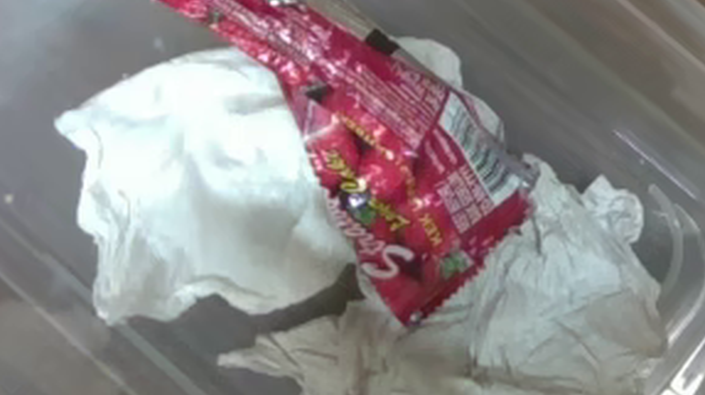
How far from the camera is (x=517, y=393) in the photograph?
0.25m

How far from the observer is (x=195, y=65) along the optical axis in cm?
28.1

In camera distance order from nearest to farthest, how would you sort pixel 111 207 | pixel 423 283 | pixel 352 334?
pixel 423 283 → pixel 352 334 → pixel 111 207

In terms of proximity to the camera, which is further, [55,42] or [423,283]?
[55,42]

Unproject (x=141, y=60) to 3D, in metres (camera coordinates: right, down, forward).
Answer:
(-0.076, -0.051, 0.314)

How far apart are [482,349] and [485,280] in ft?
0.07

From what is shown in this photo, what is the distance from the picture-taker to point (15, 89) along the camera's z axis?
1.057ft

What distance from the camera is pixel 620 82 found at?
276mm

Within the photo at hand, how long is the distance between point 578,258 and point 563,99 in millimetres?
63

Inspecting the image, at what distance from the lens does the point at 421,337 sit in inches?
10.31

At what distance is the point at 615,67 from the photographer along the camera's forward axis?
27.6cm

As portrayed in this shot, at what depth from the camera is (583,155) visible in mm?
279

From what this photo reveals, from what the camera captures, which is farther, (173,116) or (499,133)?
(173,116)

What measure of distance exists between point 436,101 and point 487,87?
0.176 ft

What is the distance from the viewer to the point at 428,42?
278 millimetres

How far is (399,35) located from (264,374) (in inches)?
5.15

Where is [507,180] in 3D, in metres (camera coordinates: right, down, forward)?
(0.046, -0.005, 0.233)

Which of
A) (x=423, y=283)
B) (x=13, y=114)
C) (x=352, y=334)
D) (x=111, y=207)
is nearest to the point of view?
(x=423, y=283)

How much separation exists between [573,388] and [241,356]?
0.365ft

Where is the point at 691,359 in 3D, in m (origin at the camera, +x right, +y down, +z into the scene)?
(0.118, 0.057, 0.263)

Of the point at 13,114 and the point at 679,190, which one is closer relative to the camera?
the point at 679,190

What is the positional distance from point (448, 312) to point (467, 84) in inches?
3.37

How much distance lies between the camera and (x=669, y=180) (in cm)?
27.0
